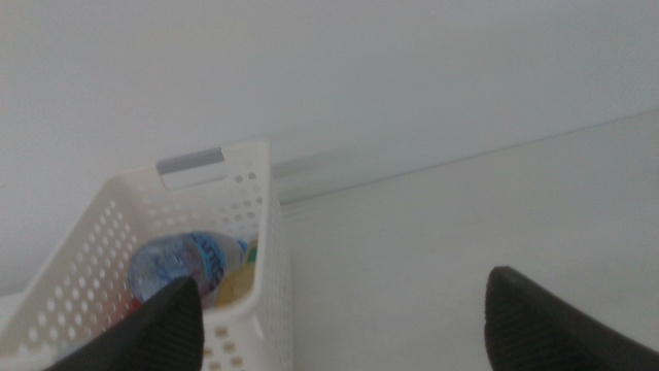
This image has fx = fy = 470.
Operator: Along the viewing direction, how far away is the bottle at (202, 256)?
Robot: 436 millimeters
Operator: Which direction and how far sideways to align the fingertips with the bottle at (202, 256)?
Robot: 122 millimeters to the left
